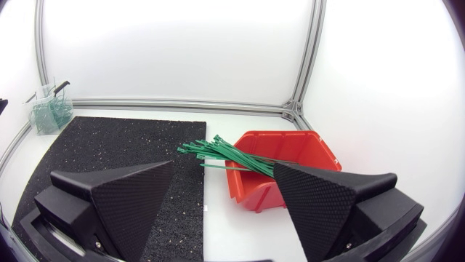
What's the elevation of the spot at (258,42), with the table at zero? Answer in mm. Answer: Measured up from the table, the spot at (258,42) is at 282 mm.
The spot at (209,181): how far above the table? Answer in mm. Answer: Measured up from the table, the spot at (209,181) is at 0 mm.
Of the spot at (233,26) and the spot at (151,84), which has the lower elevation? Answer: Of the spot at (233,26) and the spot at (151,84), the spot at (151,84) is lower.
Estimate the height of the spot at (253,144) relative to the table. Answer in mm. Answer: Relative to the table, the height of the spot at (253,144) is 91 mm.
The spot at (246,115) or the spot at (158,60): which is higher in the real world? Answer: The one that's higher is the spot at (158,60).
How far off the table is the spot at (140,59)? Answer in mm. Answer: Relative to the table, the height of the spot at (140,59) is 198 mm.
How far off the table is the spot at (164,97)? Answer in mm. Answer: Relative to the table, the height of the spot at (164,97) is 35 mm.
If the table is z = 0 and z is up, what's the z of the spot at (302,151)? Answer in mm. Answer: Measured up from the table, the spot at (302,151) is at 62 mm.
